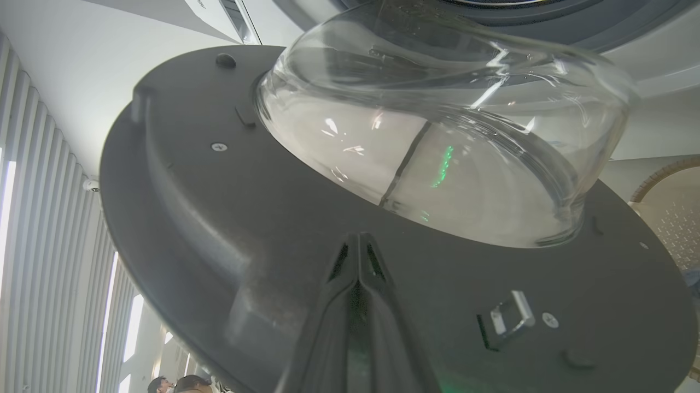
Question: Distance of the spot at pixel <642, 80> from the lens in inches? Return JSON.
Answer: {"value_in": 11.0}

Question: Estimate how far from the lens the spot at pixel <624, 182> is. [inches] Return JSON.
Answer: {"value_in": 20.1}

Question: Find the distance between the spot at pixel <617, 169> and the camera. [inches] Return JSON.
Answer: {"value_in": 20.8}

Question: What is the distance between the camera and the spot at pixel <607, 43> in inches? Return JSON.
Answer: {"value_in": 10.0}

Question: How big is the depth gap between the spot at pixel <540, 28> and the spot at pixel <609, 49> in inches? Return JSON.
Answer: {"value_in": 1.6}

